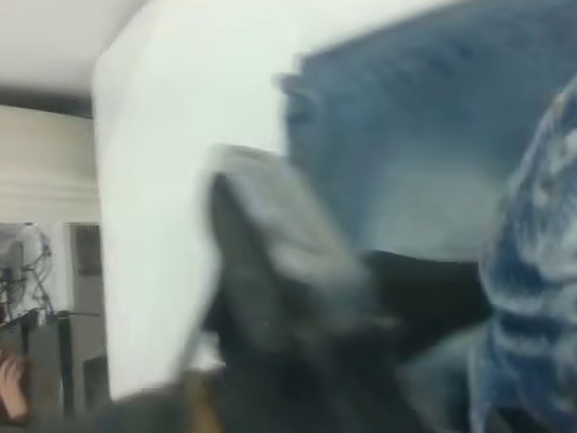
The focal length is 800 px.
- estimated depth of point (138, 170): 86 cm
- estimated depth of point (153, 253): 83 cm
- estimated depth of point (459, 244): 38 cm
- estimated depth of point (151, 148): 82 cm
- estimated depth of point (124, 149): 91 cm
